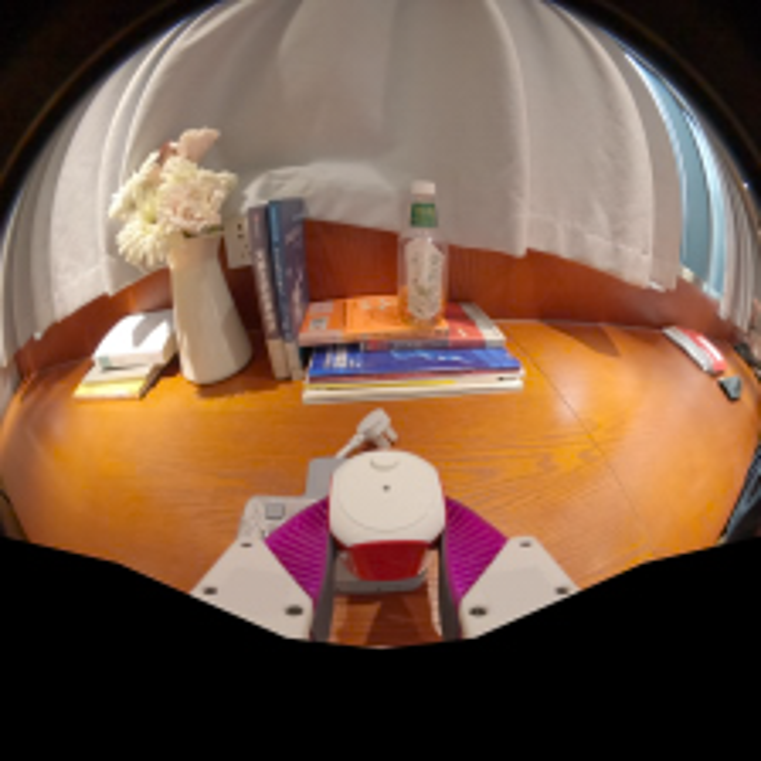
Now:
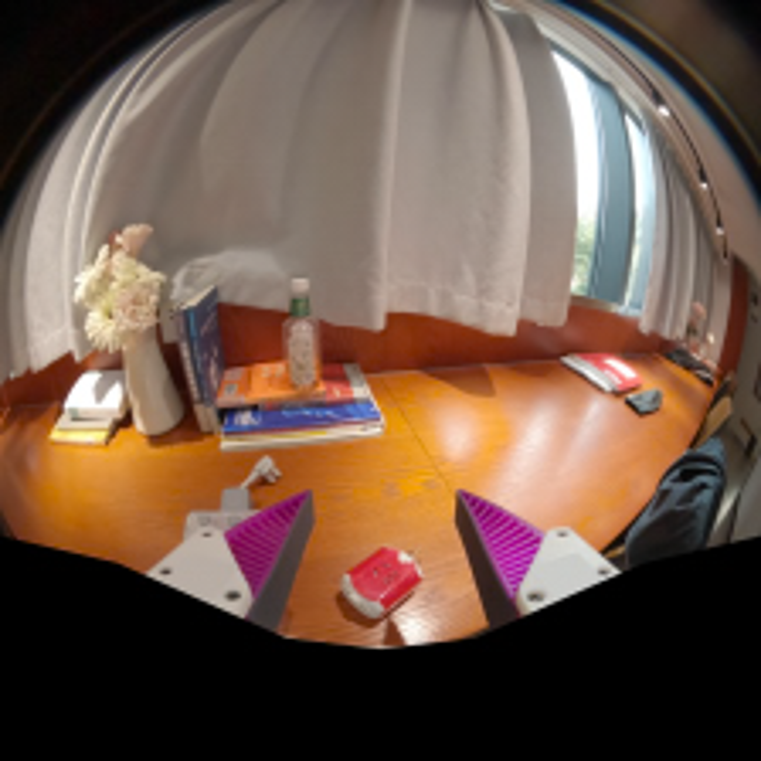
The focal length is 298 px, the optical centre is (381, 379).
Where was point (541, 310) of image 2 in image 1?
[659, 269]
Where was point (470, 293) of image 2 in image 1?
[603, 235]
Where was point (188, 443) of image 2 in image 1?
[255, 392]
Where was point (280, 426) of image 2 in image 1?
[390, 370]
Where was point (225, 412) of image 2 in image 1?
[311, 352]
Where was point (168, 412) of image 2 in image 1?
[228, 353]
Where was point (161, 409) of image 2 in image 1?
[219, 348]
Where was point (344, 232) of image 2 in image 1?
[473, 140]
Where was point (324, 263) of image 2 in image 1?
[446, 174]
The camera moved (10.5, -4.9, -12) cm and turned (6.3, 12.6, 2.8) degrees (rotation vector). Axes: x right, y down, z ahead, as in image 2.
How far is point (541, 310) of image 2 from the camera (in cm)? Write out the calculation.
Same point in image 1: (659, 269)
Lens distortion: too large to triangulate
Estimated depth ≈ 66.7 cm
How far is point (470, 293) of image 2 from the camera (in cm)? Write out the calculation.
Same point in image 1: (603, 235)
Lens distortion: too large to triangulate
Estimated depth ≈ 58.6 cm
